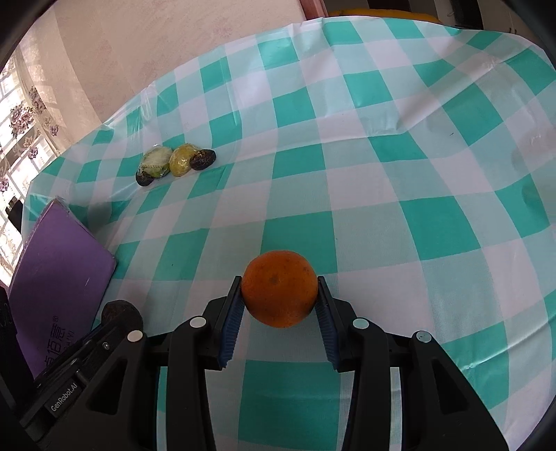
- If the dark brown round fruit at (205, 157) is the reference, is the orange at (278, 282) closer to the camera or farther away? Return JSON.
- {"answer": "closer"}
- I'm curious, is the orange at (278, 282) wider than 0.02 metres? Return JSON.
- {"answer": true}
- In the photo, compared with the orange at (278, 282), is the dark brown round fruit at (205, 157) down or up? Return JSON.
- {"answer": "up"}
